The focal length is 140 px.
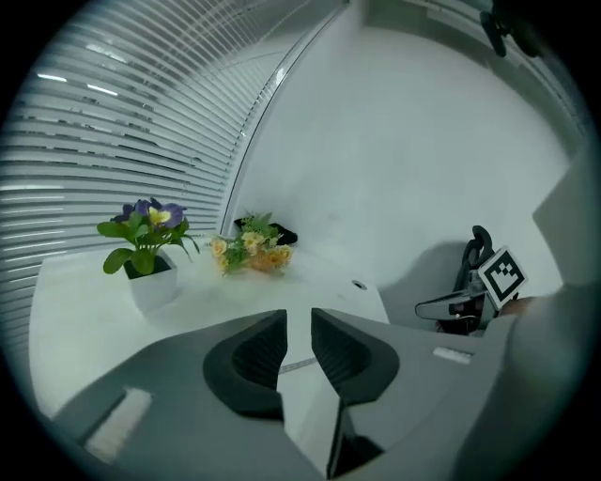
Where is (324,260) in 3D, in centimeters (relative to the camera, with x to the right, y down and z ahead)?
(11.2, 9.7, 65.1)

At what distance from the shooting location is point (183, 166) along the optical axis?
0.904 ft

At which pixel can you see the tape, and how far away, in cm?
(298, 364), 15.6 cm

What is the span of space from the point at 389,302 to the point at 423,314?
7.73 inches

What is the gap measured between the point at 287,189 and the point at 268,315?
2.203 feet

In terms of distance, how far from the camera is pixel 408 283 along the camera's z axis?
0.536 metres

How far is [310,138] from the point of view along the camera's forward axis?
2.042 ft

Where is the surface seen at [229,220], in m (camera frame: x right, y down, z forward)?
(-0.251, -0.070, 0.470)

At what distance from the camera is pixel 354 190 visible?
23.13 inches

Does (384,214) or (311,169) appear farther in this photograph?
(311,169)

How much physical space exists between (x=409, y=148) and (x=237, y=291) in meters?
0.832

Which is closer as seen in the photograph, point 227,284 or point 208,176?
point 227,284

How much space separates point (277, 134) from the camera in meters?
0.476

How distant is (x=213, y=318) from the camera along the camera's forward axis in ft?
0.576

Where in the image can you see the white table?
(85, 311)

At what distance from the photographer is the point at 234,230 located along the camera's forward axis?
49.3 cm

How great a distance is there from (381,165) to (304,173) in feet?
1.175

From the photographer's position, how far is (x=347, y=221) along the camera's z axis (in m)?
0.610

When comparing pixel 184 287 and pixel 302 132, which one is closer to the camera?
pixel 184 287
